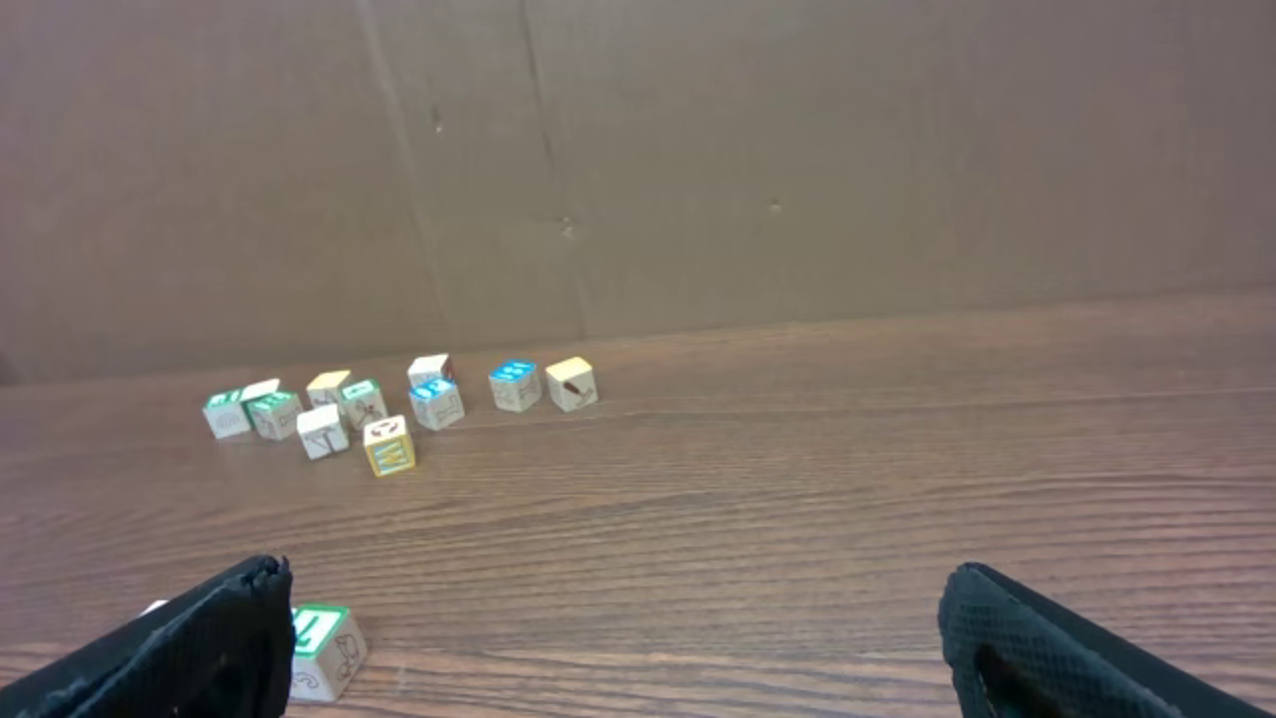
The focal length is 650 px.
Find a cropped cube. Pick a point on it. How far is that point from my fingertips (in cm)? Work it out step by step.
Where the fingertips would meet: at (630, 594), depth ≈ 9.5 cm
Cropped cube: at (515, 381), depth ≈ 53.0 cm
Ahead = object depth − fingertip depth = 53.0 − 9.5 = 43.5 cm
Right of the fingertips ≈ -9.5 cm
Down from the fingertips ≈ -1.4 cm
Total distance = √(ahead² + right² + down²) = √(43.5² + (-9.5)² + (-1.4)²) = 44.5 cm
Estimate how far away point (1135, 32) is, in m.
0.481
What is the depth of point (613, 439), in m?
0.479
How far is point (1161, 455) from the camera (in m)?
0.370
